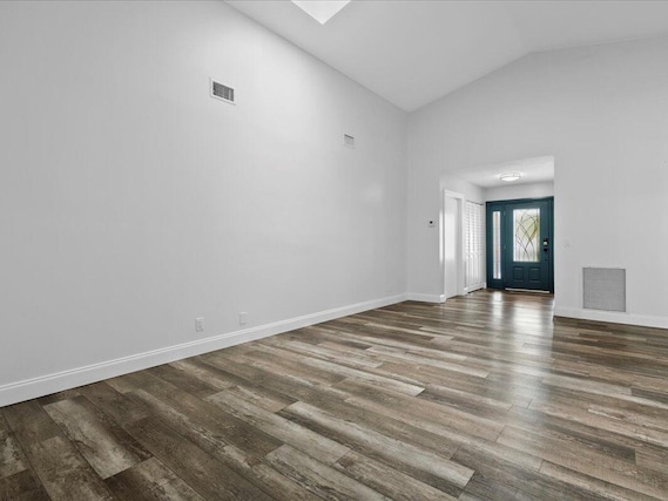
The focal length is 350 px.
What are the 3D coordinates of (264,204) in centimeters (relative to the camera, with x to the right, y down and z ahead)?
(-86, -58, 450)

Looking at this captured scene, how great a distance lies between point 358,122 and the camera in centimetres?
609

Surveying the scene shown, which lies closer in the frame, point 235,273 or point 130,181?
point 130,181

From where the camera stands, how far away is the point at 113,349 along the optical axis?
10.6 feet

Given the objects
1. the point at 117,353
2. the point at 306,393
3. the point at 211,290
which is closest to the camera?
the point at 306,393

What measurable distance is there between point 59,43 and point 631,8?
6220 millimetres

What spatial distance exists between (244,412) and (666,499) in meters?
2.28

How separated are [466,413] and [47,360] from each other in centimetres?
319

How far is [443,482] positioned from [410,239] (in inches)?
230

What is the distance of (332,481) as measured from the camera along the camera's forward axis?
1.70m

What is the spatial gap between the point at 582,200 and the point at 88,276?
6.44 meters

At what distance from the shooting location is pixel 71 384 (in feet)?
9.75

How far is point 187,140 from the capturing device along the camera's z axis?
3.73m

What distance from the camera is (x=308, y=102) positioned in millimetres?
5130

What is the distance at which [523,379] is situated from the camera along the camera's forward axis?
2905 millimetres

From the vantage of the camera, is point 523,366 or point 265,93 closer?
point 523,366

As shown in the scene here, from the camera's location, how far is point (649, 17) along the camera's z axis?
4.39 m

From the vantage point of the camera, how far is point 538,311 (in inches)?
234

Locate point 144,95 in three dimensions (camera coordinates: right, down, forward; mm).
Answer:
(-1776, -1462, 3415)

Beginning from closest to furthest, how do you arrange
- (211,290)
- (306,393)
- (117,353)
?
1. (306,393)
2. (117,353)
3. (211,290)

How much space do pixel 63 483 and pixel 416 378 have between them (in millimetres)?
2353

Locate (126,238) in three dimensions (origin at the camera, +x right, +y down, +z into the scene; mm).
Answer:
(-1887, -107, 3305)

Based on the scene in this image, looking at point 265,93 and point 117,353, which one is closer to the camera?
point 117,353
